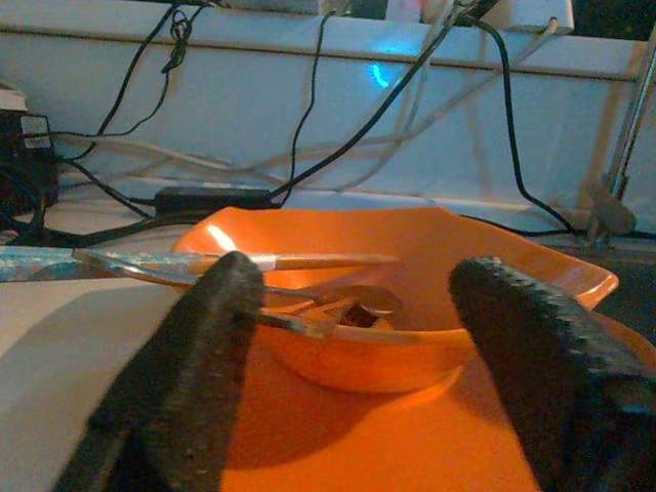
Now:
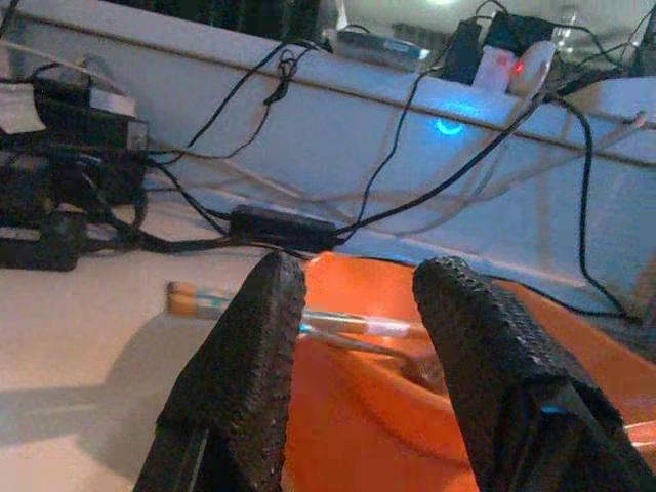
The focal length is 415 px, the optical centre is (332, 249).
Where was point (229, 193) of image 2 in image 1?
[155, 178]
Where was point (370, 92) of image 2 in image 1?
[276, 44]
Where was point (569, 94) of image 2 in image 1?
[484, 14]
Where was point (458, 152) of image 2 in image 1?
[379, 92]
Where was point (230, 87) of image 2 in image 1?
[126, 65]
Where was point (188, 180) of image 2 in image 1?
[110, 173]
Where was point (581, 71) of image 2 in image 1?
out of view
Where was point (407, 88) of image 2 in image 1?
[314, 33]
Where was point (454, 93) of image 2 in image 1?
[363, 31]
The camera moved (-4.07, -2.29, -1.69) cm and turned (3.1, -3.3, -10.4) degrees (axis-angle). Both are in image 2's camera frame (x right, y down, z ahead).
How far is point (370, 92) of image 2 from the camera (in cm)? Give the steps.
Match in image 1: (276, 44)
Lens distortion: small
Corrected for the turn = (276, 44) rotated by (-3.1, 3.3, 10.4) degrees = (336, 67)
Parallax in x = 336 - 370 = -34 px
Pixels from centre = 336 - 332 = 4 px
Depth = (focal length * move right - pixels from centre * move ahead) / parallax = (415 * (-4.07) - 4 * (-1.69)) / (-34) = (-1689.05 - (-6.76)) / (-34) = -1682.29 / (-34) = 49.5 cm
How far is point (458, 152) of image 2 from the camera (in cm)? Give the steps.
Match in image 1: (379, 92)
Lens distortion: small
Corrected for the turn = (379, 92) rotated by (-3.1, 3.3, 10.4) degrees = (428, 129)
Parallax in x = 428 - 458 = -30 px
Pixels from centre = 428 - 332 = 96 px
Depth = (focal length * move right - pixels from centre * move ahead) / parallax = (415 * (-4.07) - 96 * (-1.69)) / (-30) = (-1689.05 - (-162.24)) / (-30) = -1526.81 / (-30) = 50.9 cm
